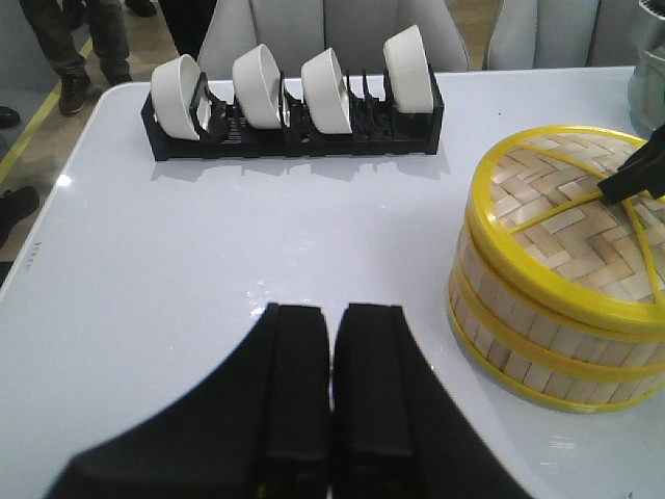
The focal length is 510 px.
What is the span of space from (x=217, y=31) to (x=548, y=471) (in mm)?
811

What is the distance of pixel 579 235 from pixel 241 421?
0.386 metres

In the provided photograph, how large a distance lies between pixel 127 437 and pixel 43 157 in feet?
7.681

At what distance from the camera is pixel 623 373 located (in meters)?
0.404

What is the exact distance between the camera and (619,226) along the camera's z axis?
0.399 meters

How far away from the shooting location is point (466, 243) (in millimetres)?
454

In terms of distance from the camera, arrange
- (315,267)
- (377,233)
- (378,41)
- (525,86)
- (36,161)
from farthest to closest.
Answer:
1. (36,161)
2. (378,41)
3. (525,86)
4. (377,233)
5. (315,267)

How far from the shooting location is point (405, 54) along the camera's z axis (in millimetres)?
649

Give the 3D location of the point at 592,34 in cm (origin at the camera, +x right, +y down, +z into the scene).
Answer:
(50.4, -37.2, 99.8)

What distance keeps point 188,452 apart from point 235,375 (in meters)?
0.020

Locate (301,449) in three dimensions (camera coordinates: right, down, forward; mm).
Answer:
(-4, 31, 72)

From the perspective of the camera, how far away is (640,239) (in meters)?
0.390

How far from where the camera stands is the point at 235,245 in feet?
1.980

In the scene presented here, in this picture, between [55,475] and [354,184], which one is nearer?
[55,475]

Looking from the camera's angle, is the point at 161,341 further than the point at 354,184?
No

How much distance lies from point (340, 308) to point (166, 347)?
0.584 ft

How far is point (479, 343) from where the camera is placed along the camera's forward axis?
1.553 ft

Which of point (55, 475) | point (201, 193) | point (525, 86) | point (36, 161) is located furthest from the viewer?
point (36, 161)

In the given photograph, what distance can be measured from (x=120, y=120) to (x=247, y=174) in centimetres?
25.2

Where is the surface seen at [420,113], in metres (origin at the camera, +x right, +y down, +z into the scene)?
(0.120, -0.156, 0.706)

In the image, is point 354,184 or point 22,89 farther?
point 22,89

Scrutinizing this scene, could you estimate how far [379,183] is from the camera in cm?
68.1

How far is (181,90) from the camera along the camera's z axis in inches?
26.15
